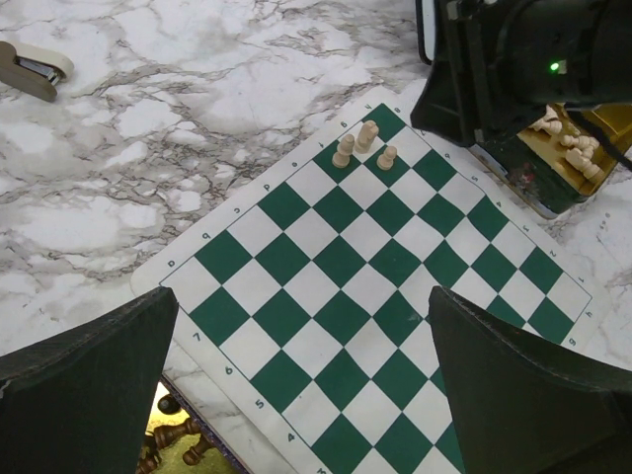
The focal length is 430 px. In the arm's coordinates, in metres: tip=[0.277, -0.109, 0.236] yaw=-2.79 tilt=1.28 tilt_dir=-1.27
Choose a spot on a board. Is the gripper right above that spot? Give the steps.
Board: pixel (304, 271)
Spot straight below the gripper: (266, 370)
Error right in the picture: about 0.029 m
Error up in the picture: about 0.086 m
Picture right, in the arm's axes = (cos(yaw), sin(yaw)) = (cos(-2.79), sin(-2.79)) = (-0.939, -0.344)
Picture up, in the arm's axes = (-sin(yaw), cos(yaw)) = (0.344, -0.939)
Move = error right * picture right + error up * picture up = 0.029 * (-0.939, -0.344) + 0.086 * (0.344, -0.939) = (0.002, -0.091) m
Target = tip + move = (0.277, -0.109) + (0.002, -0.091) = (0.279, -0.200) m
Length of the move = sqrt(0.002^2 + (-0.091)^2) = 0.091 m
Lined up (within 0.02 m)? 0.091 >= 0.02, so no
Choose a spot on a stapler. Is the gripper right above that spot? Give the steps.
Stapler: pixel (29, 66)
Spot straight below the gripper: (266, 370)
Error right in the picture: about -0.227 m
Error up in the picture: about 0.258 m
Picture right, in the arm's axes = (cos(yaw), sin(yaw)) = (cos(-2.79), sin(-2.79)) = (-0.939, -0.344)
Picture up, in the arm's axes = (-sin(yaw), cos(yaw)) = (0.344, -0.939)
Move = error right * picture right + error up * picture up = -0.227 * (-0.939, -0.344) + 0.258 * (0.344, -0.939) = (0.302, -0.164) m
Target = tip + move = (0.277, -0.109) + (0.302, -0.164) = (0.579, -0.273) m
Length of the move = sqrt(0.302^2 + (-0.164)^2) = 0.344 m
Lined up (within 0.02 m)? 0.344 >= 0.02, so no
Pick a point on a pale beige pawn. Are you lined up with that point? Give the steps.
Pale beige pawn: pixel (348, 142)
Spot straight below the gripper: (266, 370)
Error right in the picture: about 0.065 m
Error up in the picture: about 0.202 m
Picture right, in the arm's axes = (cos(yaw), sin(yaw)) = (cos(-2.79), sin(-2.79)) = (-0.939, -0.344)
Picture up, in the arm's axes = (-sin(yaw), cos(yaw)) = (0.344, -0.939)
Move = error right * picture right + error up * picture up = 0.065 * (-0.939, -0.344) + 0.202 * (0.344, -0.939) = (0.008, -0.212) m
Target = tip + move = (0.277, -0.109) + (0.008, -0.212) = (0.285, -0.321) m
Length of the move = sqrt(0.008^2 + (-0.212)^2) = 0.212 m
Lined up (within 0.02 m)? 0.212 >= 0.02, so no
